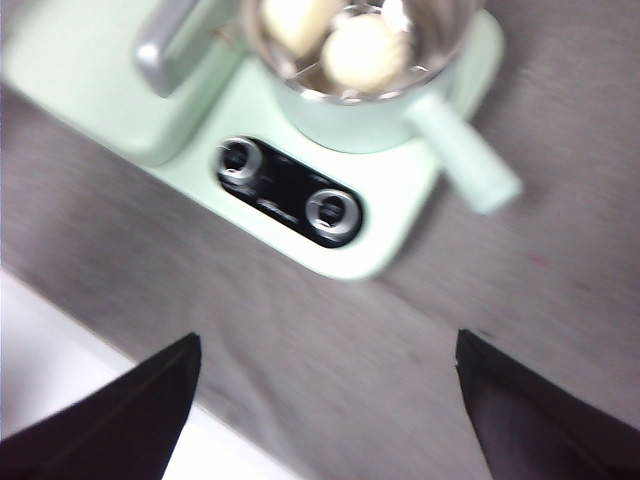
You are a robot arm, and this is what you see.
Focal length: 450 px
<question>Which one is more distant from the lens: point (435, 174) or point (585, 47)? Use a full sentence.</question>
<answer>Out of point (435, 174) and point (585, 47), the one further from the camera is point (585, 47).</answer>
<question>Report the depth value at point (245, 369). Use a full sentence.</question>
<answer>Point (245, 369) appears at a camera distance of 38.3 cm.</answer>
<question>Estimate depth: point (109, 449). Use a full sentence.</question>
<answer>The camera depth at point (109, 449) is 8.0 cm.</answer>
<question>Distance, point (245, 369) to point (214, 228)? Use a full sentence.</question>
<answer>The 3D distance between point (245, 369) and point (214, 228) comes to 13.0 cm.</answer>
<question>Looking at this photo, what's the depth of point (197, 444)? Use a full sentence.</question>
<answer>From the look of it, point (197, 444) is 37.2 cm from the camera.</answer>
